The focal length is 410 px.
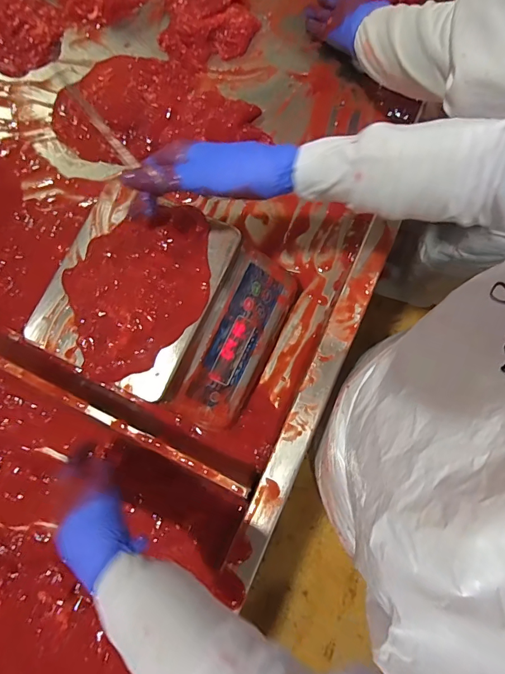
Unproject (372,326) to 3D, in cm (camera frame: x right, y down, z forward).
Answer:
(39.7, -3.6, 133.9)

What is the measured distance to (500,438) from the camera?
0.164 meters

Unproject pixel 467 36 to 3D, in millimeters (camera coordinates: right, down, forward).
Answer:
(188, -262, 351)

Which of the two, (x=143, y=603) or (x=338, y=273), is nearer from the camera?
(x=143, y=603)

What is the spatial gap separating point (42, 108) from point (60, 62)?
0.292 feet

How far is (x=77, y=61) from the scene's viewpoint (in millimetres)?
692

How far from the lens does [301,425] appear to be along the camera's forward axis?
513mm

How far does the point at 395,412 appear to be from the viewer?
0.243 meters

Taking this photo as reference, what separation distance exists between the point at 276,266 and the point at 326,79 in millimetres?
351

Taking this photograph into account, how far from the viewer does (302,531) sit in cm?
125.1

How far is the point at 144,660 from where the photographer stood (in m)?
0.303

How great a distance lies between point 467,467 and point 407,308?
48.71 inches

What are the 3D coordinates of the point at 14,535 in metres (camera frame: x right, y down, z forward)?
(-0.315, 0.264, 0.543)

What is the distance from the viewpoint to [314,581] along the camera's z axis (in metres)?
1.190

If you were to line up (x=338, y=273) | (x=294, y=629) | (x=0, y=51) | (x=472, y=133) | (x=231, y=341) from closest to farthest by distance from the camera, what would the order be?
(x=472, y=133), (x=231, y=341), (x=338, y=273), (x=0, y=51), (x=294, y=629)

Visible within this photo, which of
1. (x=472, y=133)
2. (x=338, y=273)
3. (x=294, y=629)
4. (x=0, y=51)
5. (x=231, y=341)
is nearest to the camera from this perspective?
(x=472, y=133)

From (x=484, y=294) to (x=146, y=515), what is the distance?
475mm

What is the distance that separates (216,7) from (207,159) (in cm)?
49.5

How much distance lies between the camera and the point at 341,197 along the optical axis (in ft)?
1.214

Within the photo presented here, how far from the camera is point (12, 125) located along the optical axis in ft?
2.207

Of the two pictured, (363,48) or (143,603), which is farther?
(363,48)

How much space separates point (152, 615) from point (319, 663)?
1042 millimetres

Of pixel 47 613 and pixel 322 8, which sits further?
pixel 322 8
